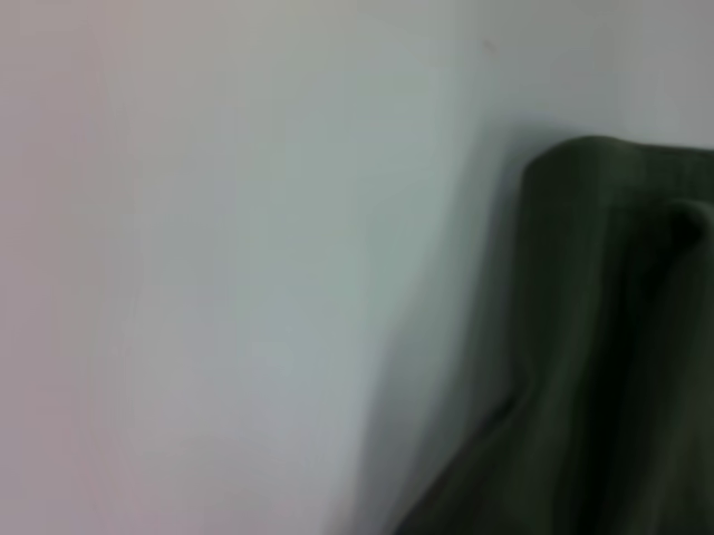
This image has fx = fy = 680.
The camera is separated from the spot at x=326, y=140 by 17.8 centimeters.
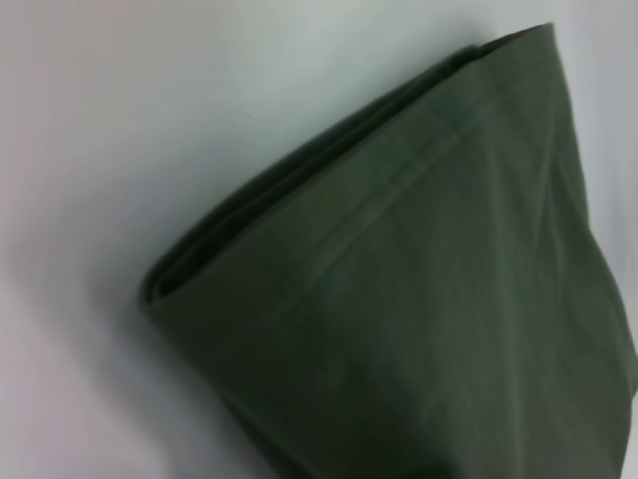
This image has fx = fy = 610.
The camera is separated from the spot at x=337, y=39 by 21.7 centimeters.
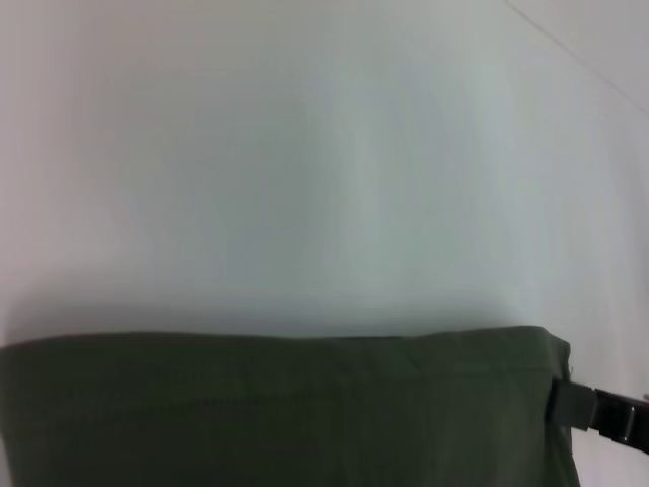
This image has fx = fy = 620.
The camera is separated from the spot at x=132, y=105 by 18.8 centimeters.
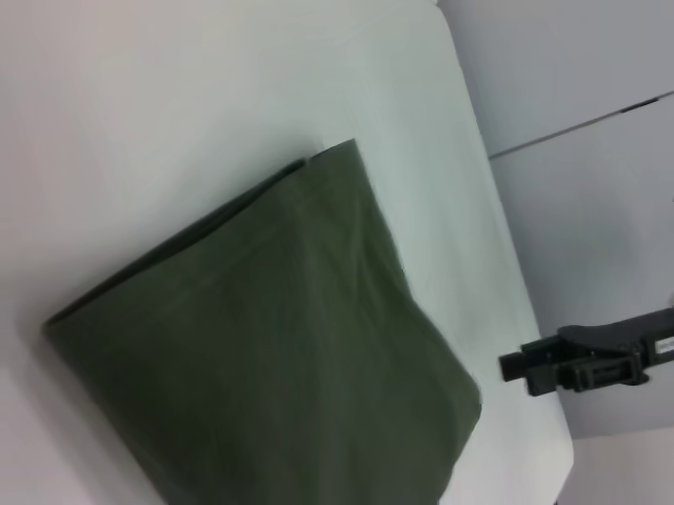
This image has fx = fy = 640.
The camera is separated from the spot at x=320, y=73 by 47.6 centimeters.
